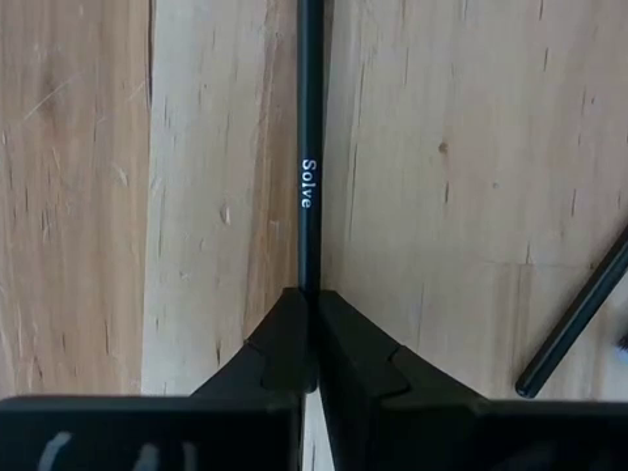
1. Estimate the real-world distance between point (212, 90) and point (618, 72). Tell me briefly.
8.6cm or so.
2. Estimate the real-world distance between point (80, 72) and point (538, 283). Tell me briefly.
11.0cm or so.
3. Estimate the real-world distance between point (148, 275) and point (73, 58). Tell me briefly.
4.9cm or so.
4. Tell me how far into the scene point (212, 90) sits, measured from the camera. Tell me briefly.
Its depth is about 8.7cm.
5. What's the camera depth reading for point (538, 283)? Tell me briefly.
About 9.8cm.
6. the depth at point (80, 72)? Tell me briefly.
Estimated at 8.6cm.
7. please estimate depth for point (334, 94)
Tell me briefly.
Maybe 9.0cm.
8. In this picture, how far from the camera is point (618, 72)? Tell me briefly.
Somewhere near 9.5cm.
